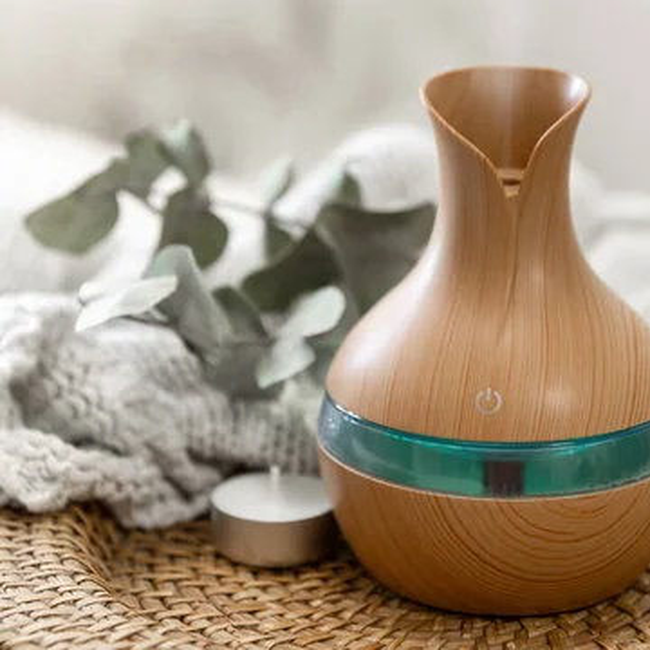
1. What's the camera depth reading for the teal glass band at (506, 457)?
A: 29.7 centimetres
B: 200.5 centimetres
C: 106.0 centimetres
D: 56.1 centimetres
D
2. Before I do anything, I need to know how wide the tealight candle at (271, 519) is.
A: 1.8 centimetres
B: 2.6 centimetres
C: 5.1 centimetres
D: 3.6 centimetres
D
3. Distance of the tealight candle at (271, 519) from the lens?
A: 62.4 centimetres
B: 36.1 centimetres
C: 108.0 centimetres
A
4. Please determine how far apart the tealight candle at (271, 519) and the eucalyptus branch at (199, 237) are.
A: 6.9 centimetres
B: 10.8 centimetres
B
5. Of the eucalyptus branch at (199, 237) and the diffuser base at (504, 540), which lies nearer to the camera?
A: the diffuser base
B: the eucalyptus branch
A
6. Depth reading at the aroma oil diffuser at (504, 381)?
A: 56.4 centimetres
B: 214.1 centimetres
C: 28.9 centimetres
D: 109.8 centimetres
A
